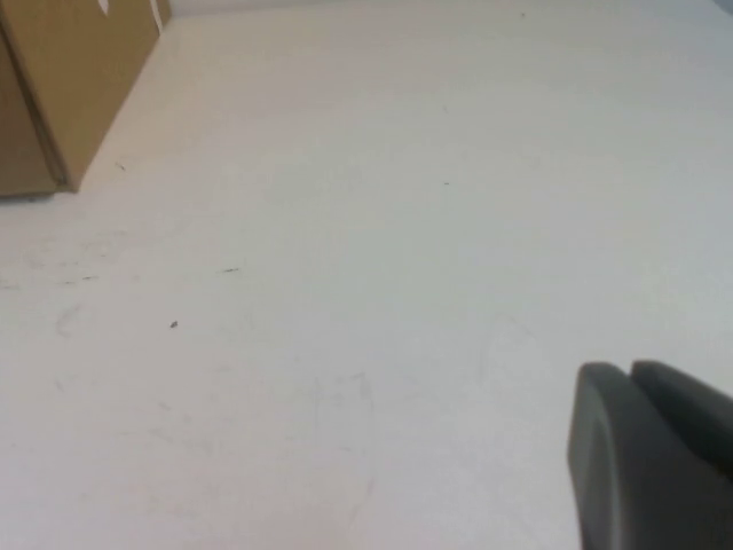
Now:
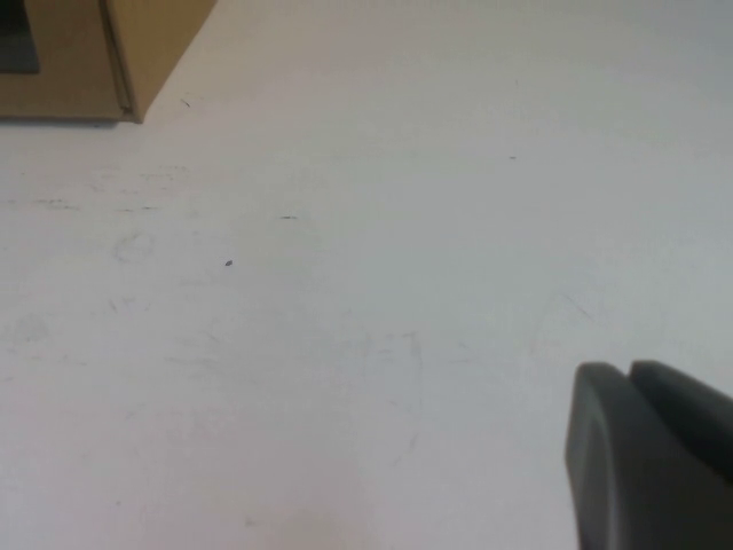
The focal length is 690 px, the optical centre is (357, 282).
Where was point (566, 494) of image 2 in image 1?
[523, 520]
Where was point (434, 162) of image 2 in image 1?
[371, 198]
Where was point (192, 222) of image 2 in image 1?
[134, 287]
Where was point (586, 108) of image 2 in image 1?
[514, 129]
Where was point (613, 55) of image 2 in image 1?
[535, 74]
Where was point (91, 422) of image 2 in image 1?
[42, 508]
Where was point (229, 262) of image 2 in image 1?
[174, 324]
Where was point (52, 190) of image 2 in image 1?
out of view
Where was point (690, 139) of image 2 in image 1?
[614, 148]
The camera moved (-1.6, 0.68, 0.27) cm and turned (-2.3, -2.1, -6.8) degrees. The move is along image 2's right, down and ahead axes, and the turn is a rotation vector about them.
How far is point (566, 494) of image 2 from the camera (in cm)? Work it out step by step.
Same point in image 1: (523, 520)
Lens distortion: small
With the camera's turn undone = (523, 520) rotated by (2.3, 2.1, 6.8) degrees = (520, 511)
Shift in x = 520 − 566 = -46 px
Pixels from centre = 520 − 357 = 163 px
Depth = (focal length × move right − pixels from centre × move ahead) / shift = (690 × (-1.6) − 163 × 0.27) / (-46) = (-1104 − 44.01) / (-46) = -1148.01 / (-46) = 25.0 cm
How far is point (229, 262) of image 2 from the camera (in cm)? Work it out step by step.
Same point in image 1: (174, 324)
Lens distortion: small
With the camera's turn undone = (174, 324) rotated by (2.3, 2.1, 6.8) degrees = (199, 276)
Shift in x = 199 − 229 = -30 px
Pixels from centre = 199 − 357 = -158 px
Depth = (focal length × move right − pixels from centre × move ahead) / shift = (690 × (-1.6) − (-158) × 0.27) / (-30) = (-1104 − (-42.66)) / (-30) = -1061.34 / (-30) = 35.4 cm
